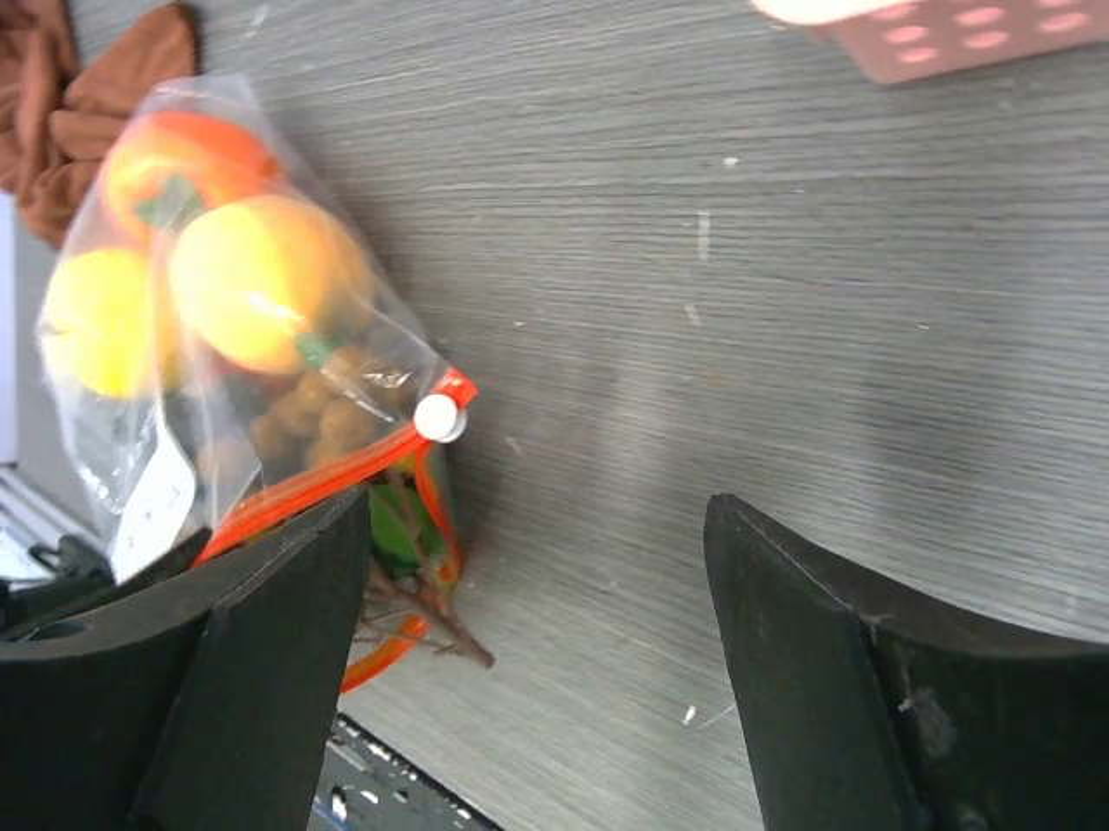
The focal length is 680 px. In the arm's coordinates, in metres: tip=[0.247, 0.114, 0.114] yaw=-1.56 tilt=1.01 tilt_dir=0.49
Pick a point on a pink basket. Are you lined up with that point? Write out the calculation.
Pink basket: pixel (903, 42)
Where the gripper would land if it went straight down: (722, 468)
Offset right in the image ≈ 0.063 m
Offset up in the image ≈ 0.109 m
Image right, in the arm's axes = (cos(yaw), sin(yaw)) = (cos(-1.56), sin(-1.56)) = (0.011, -1.000)
Image up, in the arm's axes = (-sin(yaw), cos(yaw)) = (1.000, 0.011)
Move = offset right × image right + offset up × image up = 0.063 × (0.011, -1.000) + 0.109 × (1.000, 0.011) = (0.110, -0.062) m
Goal = tip + move = (0.247, 0.114) + (0.110, -0.062) = (0.357, 0.052) m
Length of the move = √(0.110² + (-0.062)²) = 0.126 m
Lined up (within 0.02 m)? 0.126 ≥ 0.02, so no
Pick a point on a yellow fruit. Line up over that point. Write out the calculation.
Yellow fruit: pixel (110, 319)
Where the gripper would land if it went straight down: (722, 468)
Offset right in the image ≈ -0.282 m
Offset up in the image ≈ 0.067 m
Image right, in the arm's axes = (cos(yaw), sin(yaw)) = (cos(-1.56), sin(-1.56)) = (0.011, -1.000)
Image up, in the arm's axes = (-sin(yaw), cos(yaw)) = (1.000, 0.011)
Move = offset right × image right + offset up × image up = -0.282 × (0.011, -1.000) + 0.067 × (1.000, 0.011) = (0.064, 0.283) m
Goal = tip + move = (0.247, 0.114) + (0.064, 0.283) = (0.311, 0.397) m
Length of the move = √(0.064² + 0.283²) = 0.290 m
Lined up before the move (within 0.02 m)? 0.290 ≥ 0.02, so no
